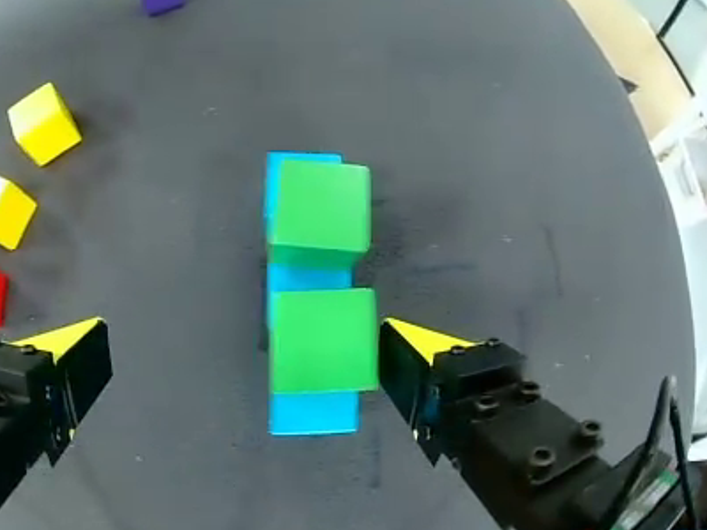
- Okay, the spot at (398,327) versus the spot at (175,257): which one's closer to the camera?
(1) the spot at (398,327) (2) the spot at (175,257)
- 1
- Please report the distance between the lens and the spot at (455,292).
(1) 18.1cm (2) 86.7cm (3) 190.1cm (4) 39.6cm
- 1
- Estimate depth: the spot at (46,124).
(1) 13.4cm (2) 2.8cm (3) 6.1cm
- 1
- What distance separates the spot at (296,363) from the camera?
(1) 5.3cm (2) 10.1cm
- 2
